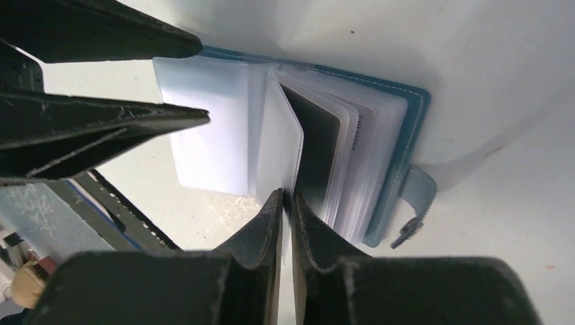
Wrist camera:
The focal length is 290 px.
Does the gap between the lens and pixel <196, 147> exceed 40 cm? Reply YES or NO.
NO
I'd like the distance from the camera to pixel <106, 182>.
33.7 cm
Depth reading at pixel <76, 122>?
10.4 cm
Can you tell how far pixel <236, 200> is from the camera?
23.7 cm
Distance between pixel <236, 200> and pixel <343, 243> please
16.7 cm
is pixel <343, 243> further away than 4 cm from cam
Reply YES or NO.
YES
